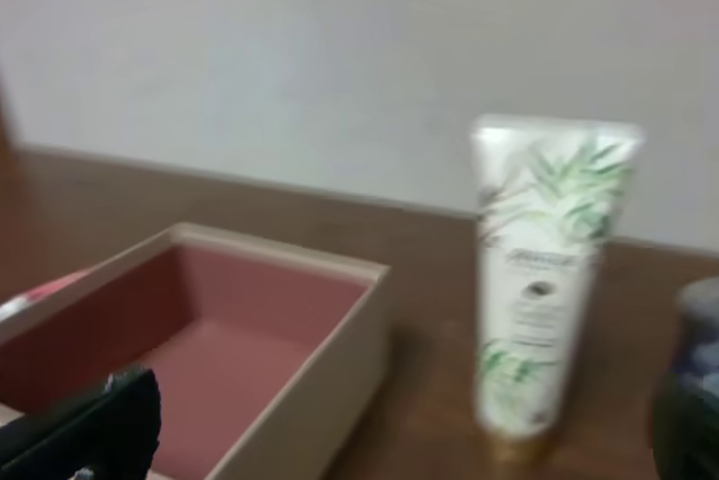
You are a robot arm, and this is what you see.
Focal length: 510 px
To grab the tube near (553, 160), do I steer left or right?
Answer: right
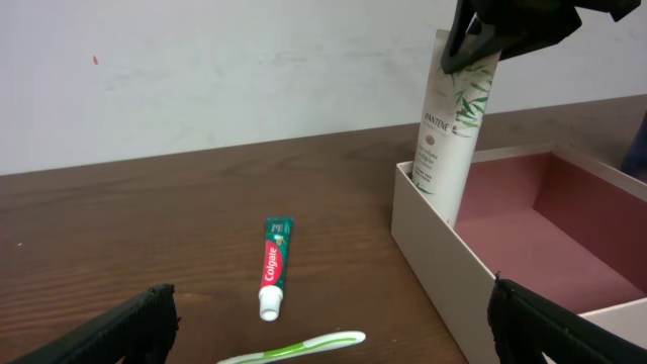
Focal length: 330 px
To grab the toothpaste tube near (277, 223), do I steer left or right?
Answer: left
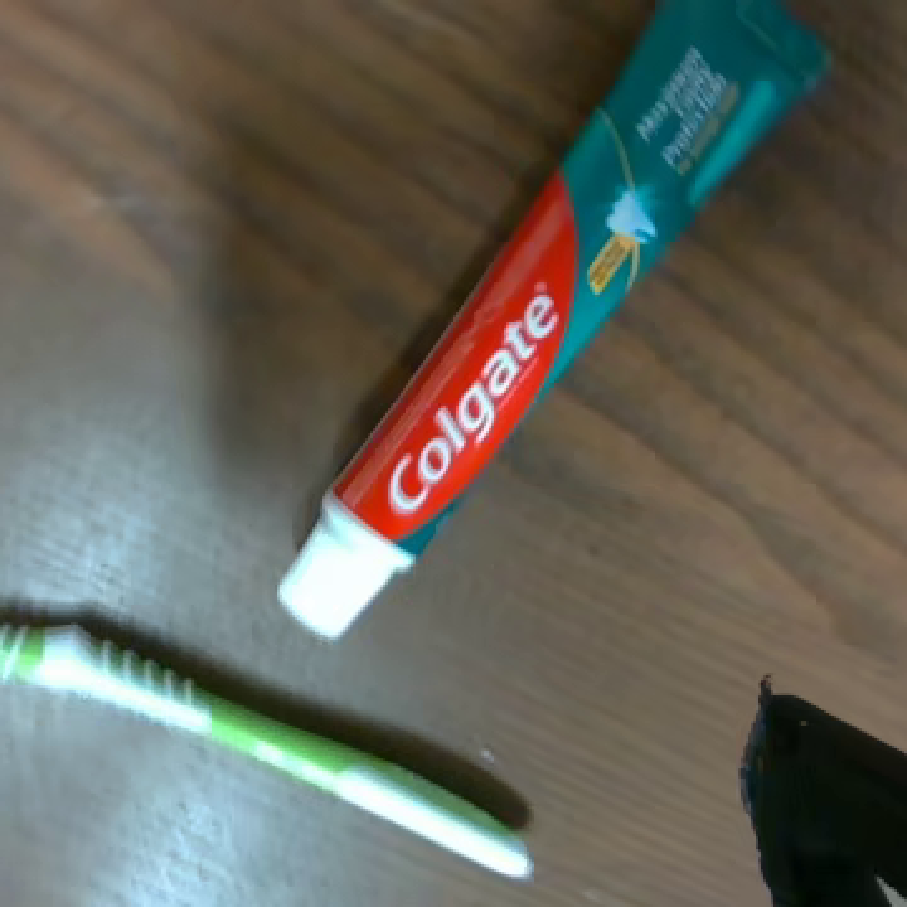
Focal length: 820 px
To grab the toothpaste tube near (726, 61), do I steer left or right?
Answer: right
